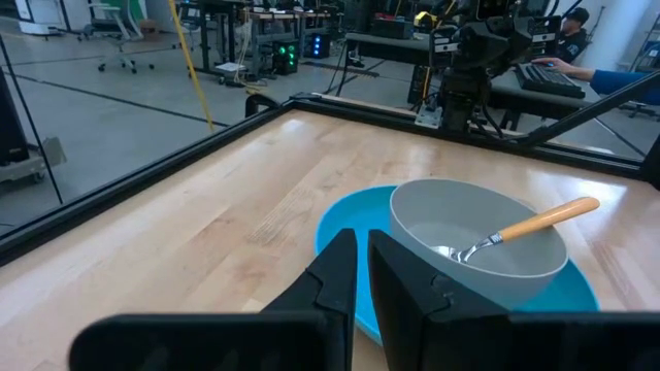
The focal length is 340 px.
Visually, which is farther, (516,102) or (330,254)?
(516,102)

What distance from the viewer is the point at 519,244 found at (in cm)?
33.3

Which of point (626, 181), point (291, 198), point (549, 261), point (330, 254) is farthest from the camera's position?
point (626, 181)

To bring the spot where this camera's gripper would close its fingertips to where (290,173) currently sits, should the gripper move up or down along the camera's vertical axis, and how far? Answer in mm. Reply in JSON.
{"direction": "up", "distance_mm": 41}

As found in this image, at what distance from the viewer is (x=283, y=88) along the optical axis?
433.9 centimetres

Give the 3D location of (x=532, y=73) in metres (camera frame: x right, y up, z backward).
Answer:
(0.611, 0.352, -1.010)

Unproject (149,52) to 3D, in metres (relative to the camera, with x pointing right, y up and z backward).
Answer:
(-2.834, 2.111, -5.103)

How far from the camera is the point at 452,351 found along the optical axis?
0.162ft

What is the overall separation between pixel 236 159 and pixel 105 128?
2.763 meters

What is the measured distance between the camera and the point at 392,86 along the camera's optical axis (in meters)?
4.343

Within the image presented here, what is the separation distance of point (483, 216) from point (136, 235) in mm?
365

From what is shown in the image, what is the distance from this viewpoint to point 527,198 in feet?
1.635

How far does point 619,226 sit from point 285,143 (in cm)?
50.6

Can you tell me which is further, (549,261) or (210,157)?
(210,157)

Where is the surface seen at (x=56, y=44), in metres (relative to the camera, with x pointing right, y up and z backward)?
(-4.233, 2.205, -5.056)

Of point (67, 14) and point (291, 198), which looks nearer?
point (291, 198)

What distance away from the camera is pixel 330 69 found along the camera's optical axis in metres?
5.576

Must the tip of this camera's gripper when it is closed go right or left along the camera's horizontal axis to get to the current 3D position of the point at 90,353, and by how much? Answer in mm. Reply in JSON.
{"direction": "left", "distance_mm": 37}

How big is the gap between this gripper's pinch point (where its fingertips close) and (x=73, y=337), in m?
0.249

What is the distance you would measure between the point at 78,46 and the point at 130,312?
6.538 m

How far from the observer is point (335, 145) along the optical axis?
1.976ft

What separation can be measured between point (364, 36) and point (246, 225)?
92.2 centimetres

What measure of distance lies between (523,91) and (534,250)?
0.774 m

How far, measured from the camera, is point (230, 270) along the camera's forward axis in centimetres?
31.0

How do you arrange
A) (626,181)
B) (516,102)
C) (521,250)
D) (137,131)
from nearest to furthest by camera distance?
(521,250) → (626,181) → (516,102) → (137,131)

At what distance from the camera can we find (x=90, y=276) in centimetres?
28.5

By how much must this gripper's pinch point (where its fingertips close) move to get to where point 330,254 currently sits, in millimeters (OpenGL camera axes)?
(-11, 2, 24)
